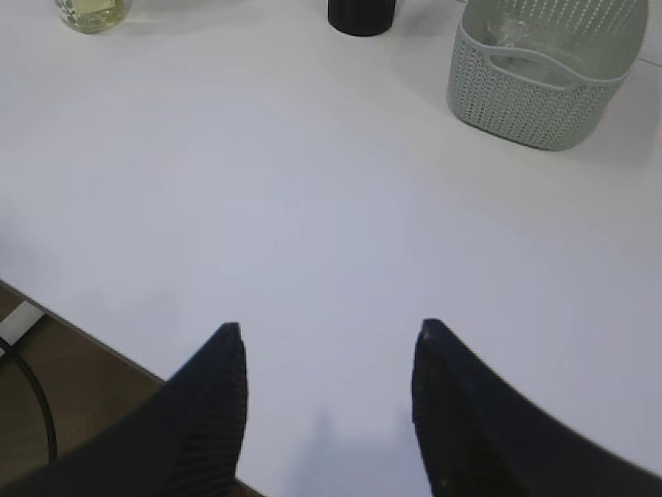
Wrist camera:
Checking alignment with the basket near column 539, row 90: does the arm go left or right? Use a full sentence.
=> For alignment with the basket near column 539, row 90, the direction of travel is right.
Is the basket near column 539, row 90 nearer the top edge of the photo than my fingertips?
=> Yes.
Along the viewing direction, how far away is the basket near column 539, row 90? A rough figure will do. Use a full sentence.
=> The distance from the camera to the basket near column 539, row 90 is 43 cm.
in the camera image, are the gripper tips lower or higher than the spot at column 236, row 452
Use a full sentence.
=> The gripper tips are higher in the camera image.
